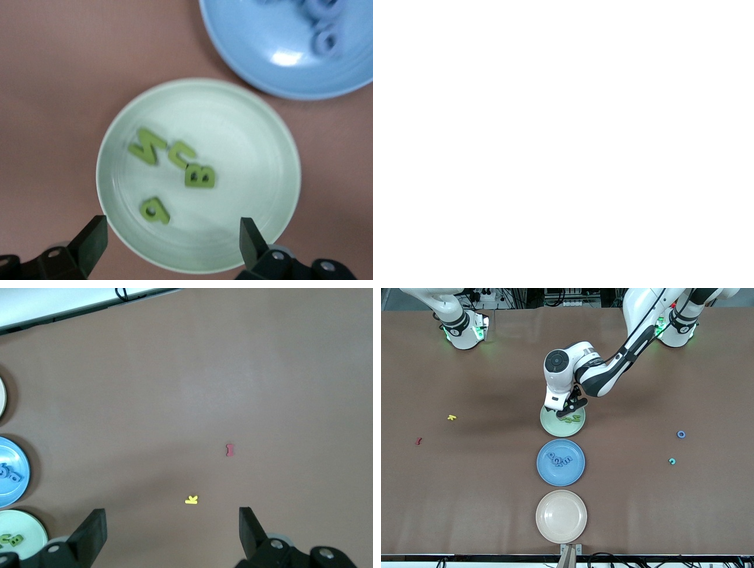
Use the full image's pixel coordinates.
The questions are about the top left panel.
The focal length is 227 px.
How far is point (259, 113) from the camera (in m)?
0.21
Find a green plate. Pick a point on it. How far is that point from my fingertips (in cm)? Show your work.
Where the fingertips would meet: pixel (174, 228), depth ≈ 16.4 cm
Green plate: pixel (256, 146), depth ≈ 22.5 cm
Ahead = object depth − fingertip depth = 22.5 − 16.4 = 6.1 cm
Right of the fingertips ≈ 7.8 cm
Down from the fingertips ≈ -5.8 cm
Distance = √(ahead² + right² + down²) = √(6.1² + 7.8² + (-5.8)²) = 11.5 cm
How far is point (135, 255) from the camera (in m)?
0.26
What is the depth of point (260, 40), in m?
0.21
